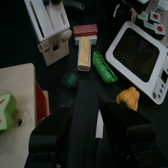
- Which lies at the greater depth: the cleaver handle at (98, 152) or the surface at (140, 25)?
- the surface at (140, 25)
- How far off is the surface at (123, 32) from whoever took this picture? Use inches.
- 12.9 inches
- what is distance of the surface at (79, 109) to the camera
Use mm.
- 273 millimeters
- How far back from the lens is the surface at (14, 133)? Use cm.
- 13.9 centimeters
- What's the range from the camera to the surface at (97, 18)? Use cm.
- 37.9 centimeters
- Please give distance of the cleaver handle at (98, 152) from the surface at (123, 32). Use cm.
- 27.5 centimeters
